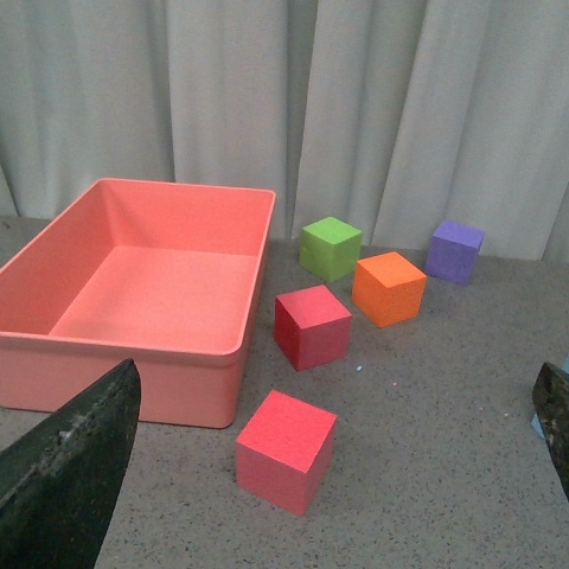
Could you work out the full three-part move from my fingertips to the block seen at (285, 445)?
Left: 1.2 cm / down: 20.6 cm / forward: 16.6 cm.

